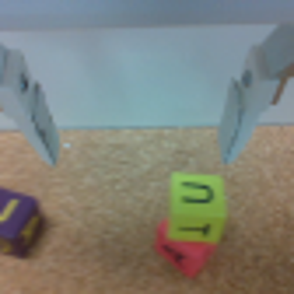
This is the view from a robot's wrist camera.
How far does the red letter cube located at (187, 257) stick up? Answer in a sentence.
The red letter cube located at (187, 257) rises 3.6 centimeters from the table.
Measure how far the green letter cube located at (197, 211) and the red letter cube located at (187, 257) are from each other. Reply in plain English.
Straight-line distance, the green letter cube located at (197, 211) to the red letter cube located at (187, 257): 4.7 centimeters.
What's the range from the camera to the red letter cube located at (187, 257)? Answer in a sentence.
The red letter cube located at (187, 257) sits 26.2 centimeters from the camera.
